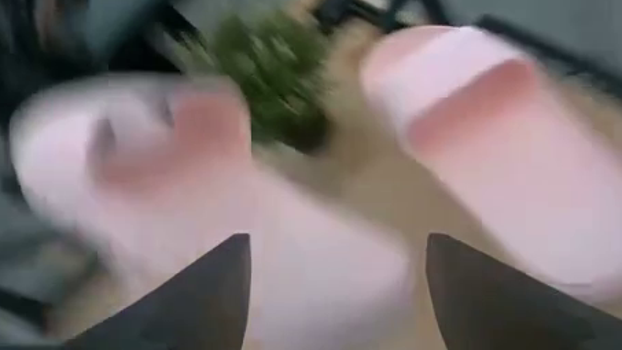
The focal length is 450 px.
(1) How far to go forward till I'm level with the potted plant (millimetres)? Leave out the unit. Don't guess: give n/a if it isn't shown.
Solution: 379
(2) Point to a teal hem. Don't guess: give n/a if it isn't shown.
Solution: n/a
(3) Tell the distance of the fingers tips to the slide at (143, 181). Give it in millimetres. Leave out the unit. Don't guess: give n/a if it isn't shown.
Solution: 143
